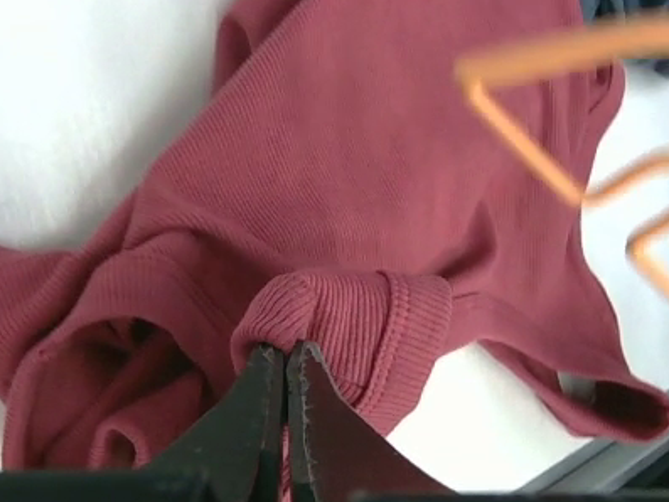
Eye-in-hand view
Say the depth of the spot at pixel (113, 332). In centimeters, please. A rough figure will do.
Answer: 19 centimeters
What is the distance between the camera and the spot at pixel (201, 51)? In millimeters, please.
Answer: 236 millimeters
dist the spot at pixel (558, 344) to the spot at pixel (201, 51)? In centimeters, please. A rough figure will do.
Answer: 22 centimeters
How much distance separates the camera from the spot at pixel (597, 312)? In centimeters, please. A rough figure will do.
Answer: 35 centimeters
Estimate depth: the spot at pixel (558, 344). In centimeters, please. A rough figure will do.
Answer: 33 centimeters
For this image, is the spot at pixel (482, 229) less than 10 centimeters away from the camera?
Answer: no
